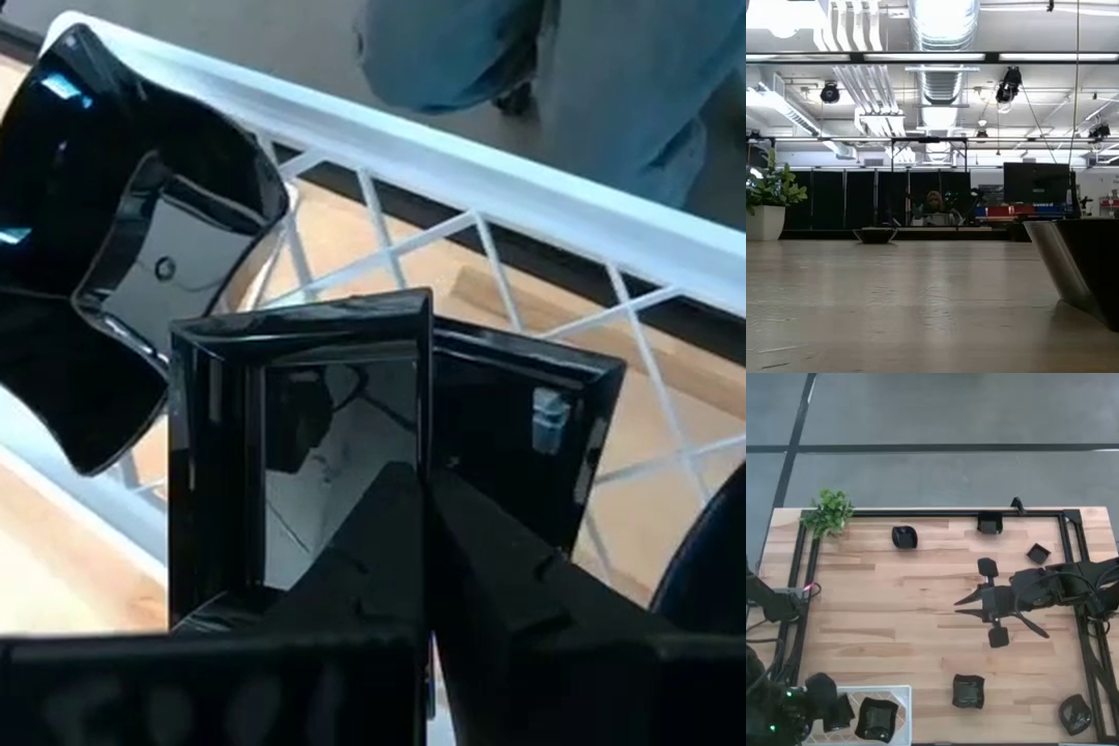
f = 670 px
Estimate the distance from the camera to the square glossy black plate at (x=301, y=448). Use cm.
12.9
Estimate the distance from the camera to the surface at (x=244, y=477). Use cm.
13.0
Estimate the distance from the camera to the surface at (x=92, y=450). Use cm.
15.9
Estimate the distance from the camera to the surface at (x=388, y=195). Use cm.
32.8
Estimate the distance from the camera to the surface at (x=96, y=622). Use cm.
37.8
Estimate the distance from the camera to the surface at (x=4, y=357). Use cm.
17.8
Taking depth into account, what's the distance between the surface at (x=388, y=195) and the surface at (x=92, y=450) (cm)?
21.3
Find the distance between the surface at (x=440, y=295) and the camera. Use cm.
31.9
